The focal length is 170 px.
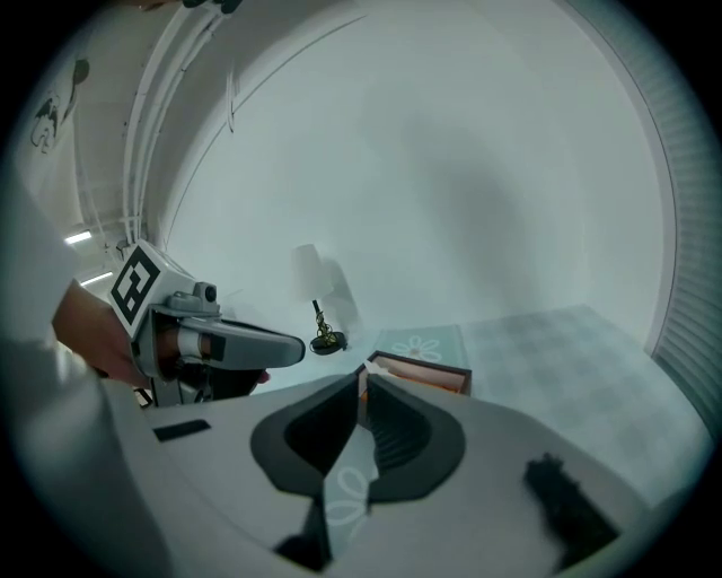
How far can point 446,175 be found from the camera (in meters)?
0.424

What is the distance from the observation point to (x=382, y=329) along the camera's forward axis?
2.109 feet

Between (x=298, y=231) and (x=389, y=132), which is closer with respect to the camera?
(x=389, y=132)

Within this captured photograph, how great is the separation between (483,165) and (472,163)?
0.035 m

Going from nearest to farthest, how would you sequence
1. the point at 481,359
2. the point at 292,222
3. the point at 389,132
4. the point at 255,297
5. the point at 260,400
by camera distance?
1. the point at 260,400
2. the point at 481,359
3. the point at 389,132
4. the point at 292,222
5. the point at 255,297

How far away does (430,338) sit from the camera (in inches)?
20.16

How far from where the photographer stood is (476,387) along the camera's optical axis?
291mm

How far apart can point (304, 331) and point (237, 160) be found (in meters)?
1.006

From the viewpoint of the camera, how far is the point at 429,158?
1.392ft

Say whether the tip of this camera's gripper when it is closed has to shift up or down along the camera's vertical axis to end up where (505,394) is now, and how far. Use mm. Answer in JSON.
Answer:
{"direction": "down", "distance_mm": 158}

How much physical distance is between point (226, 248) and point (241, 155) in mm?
562

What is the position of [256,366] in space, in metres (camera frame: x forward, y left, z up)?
(0.122, 0.088, -0.065)

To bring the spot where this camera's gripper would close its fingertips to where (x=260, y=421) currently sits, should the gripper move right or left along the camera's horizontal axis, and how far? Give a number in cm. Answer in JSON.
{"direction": "left", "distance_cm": 3.2}

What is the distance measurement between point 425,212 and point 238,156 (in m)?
1.019

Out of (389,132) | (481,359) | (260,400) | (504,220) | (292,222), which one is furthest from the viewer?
(292,222)

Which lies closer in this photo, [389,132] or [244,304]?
[389,132]

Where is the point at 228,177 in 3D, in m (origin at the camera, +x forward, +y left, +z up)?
(0.738, 0.779, 0.643)

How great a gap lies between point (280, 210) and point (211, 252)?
0.798 meters

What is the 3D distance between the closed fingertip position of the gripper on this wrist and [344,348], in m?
0.513

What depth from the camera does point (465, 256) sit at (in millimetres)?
472

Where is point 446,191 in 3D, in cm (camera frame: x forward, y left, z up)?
(43.8, -25.0, 28.8)

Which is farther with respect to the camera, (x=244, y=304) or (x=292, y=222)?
(x=244, y=304)

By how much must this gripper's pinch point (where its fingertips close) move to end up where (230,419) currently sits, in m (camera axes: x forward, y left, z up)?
(-0.061, 0.043, 0.003)

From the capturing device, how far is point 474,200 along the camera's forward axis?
0.415m

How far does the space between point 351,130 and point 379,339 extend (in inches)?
29.59

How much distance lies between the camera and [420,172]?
44.7 centimetres

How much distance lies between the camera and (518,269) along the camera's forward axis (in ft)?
1.364
